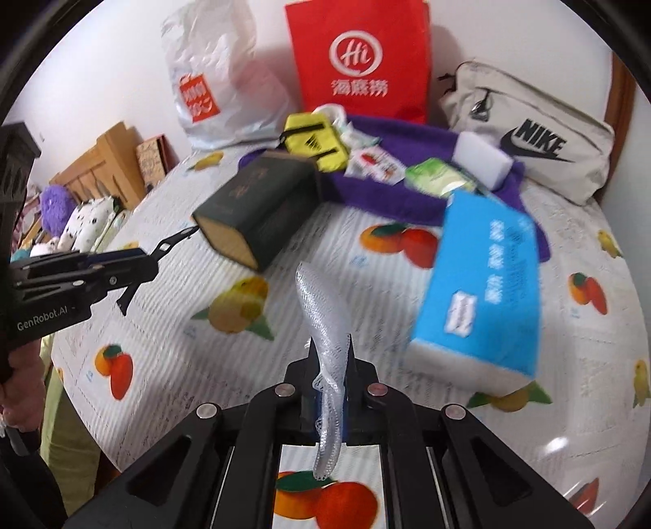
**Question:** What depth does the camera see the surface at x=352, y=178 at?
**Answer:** about 9.9 in

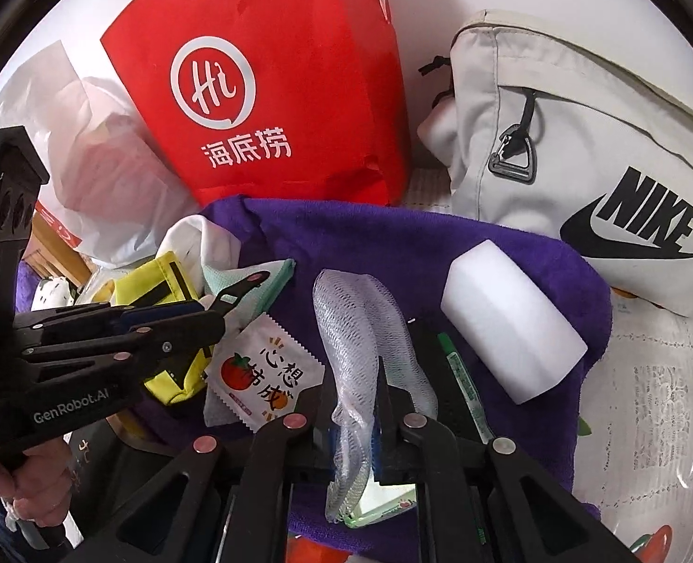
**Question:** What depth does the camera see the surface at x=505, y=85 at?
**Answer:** about 5.3 in

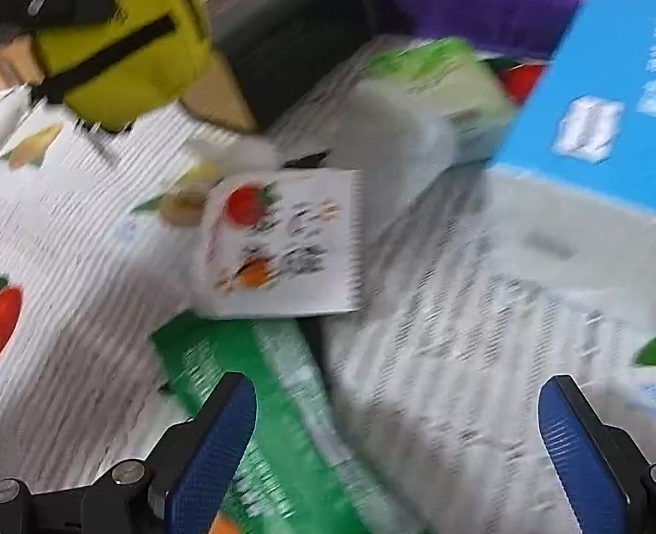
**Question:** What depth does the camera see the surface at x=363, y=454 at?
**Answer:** about 5.3 in

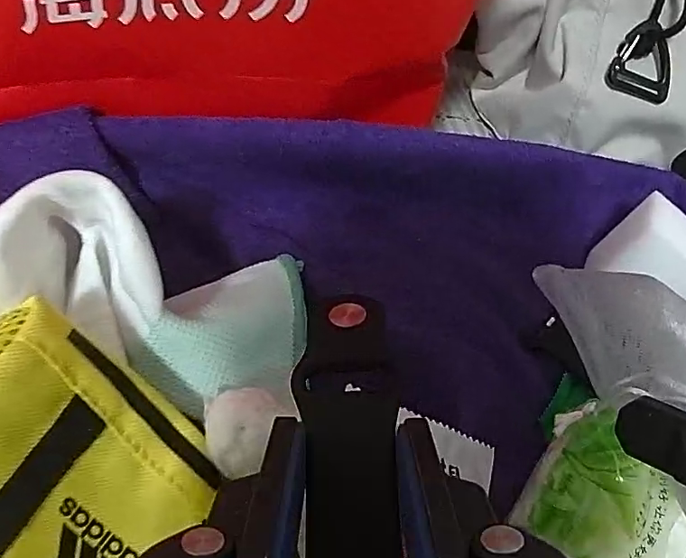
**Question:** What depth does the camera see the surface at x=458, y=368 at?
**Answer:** about 7.8 in

